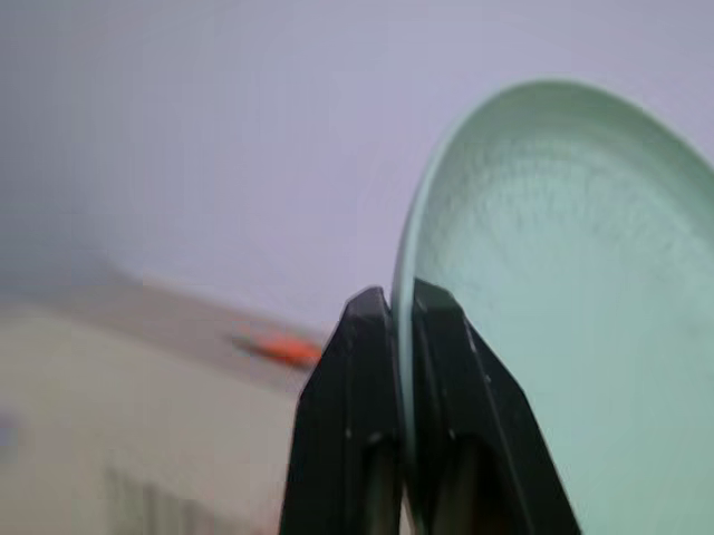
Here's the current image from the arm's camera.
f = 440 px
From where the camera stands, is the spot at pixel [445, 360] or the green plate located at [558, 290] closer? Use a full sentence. Of the green plate located at [558, 290] and the spot at pixel [445, 360], the one nearer the lens is the spot at pixel [445, 360].
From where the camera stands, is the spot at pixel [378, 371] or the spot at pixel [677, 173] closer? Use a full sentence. Of the spot at pixel [677, 173] and the spot at pixel [378, 371], the one nearer the lens is the spot at pixel [378, 371].
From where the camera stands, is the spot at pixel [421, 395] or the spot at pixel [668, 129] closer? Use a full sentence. Of the spot at pixel [668, 129] and the spot at pixel [421, 395], the one nearer the lens is the spot at pixel [421, 395].
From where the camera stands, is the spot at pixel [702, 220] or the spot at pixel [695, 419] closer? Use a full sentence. Of the spot at pixel [695, 419] and the spot at pixel [702, 220], the one nearer the lens is the spot at pixel [695, 419].
